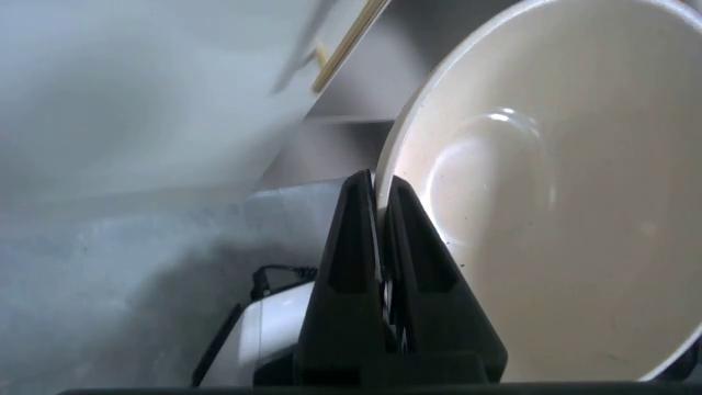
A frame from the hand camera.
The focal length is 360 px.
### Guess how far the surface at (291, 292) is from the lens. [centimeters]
The depth is 60 cm.

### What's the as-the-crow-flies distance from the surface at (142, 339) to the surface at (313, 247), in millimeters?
approx 423 mm

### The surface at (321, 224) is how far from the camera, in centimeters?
Approximately 97 cm.

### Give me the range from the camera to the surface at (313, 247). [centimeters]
Around 94 cm.

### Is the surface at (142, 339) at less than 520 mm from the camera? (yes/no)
no

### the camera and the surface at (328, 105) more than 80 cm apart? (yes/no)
no

